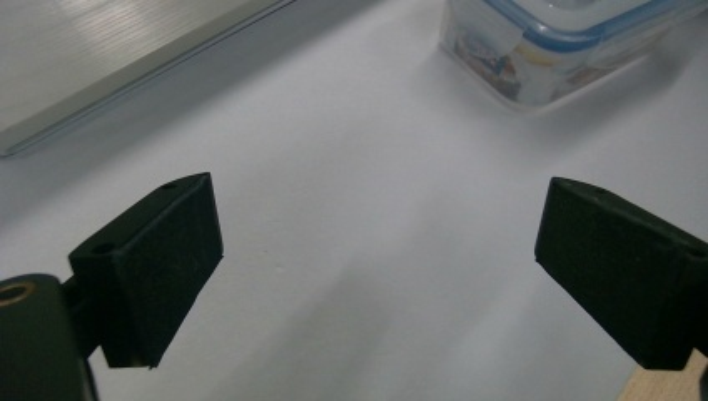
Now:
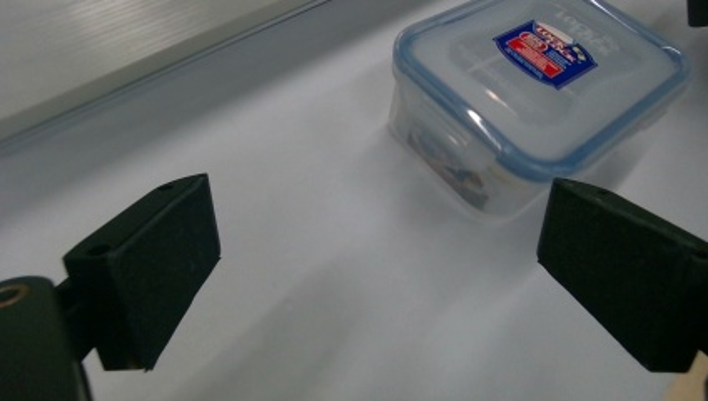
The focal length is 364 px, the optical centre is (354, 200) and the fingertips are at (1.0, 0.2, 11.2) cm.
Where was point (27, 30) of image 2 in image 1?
[39, 44]
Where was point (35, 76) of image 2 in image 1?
[47, 83]
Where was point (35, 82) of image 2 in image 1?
[47, 88]
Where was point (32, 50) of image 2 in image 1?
[44, 61]
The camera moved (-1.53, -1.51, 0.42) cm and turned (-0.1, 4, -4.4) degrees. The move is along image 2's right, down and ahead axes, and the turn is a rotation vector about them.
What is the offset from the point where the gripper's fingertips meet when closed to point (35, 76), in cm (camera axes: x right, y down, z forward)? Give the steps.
In image 1: (47, 83)
Lens distortion: small
Corrected for the turn = (47, 83) rotated by (0.1, -4, 4.4) degrees = (11, 49)
Shift in y = 49 - 76 = -27 px
Pixels from centre = 49 - 200 = -151 px
Depth = (focal length · move down - pixels from centre · move ahead) / shift = (364 · (-1.51) - (-151) · 0.42) / (-27) = (-549.64 - (-63.42)) / (-27) = -486.22 / (-27) = 18.0 cm
Right of the camera = (x - centre x) · depth / focal length = (35 - 354) · 18.0 / 364 = -15.8 cm
Down from the camera = (y - centre y) · depth / focal length = (76 - 200) · 18.0 / 364 = -6.1 cm
From the fingertips = (right, down, depth) - fingertips = (-15.8, -6.1, 18.0) - (1.0, 0.2, 11.2) = (-16.8, -6.3, 6.8) cm
Between the fingers? no
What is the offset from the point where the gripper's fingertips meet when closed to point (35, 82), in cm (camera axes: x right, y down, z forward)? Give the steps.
In image 1: (47, 88)
Lens distortion: small
Corrected for the turn = (47, 88) rotated by (0.1, -4, 4.4) degrees = (11, 54)
Shift in y = 54 - 82 = -28 px
Pixels from centre = 54 - 200 = -146 px
Depth = (focal length · move down - pixels from centre · move ahead) / shift = (364 · (-1.51) - (-146) · 0.42) / (-28) = (-549.64 - (-61.32)) / (-28) = -488.32 / (-28) = 17.4 cm
Right of the camera ≈ -15.4 cm
Down from the camera ≈ -5.7 cm
From the fingertips = (right, down, depth) - fingertips = (-15.4, -5.7, 17.4) - (1.0, 0.2, 11.2) = (-16.4, -5.9, 6.2) cm
Between the fingers? no
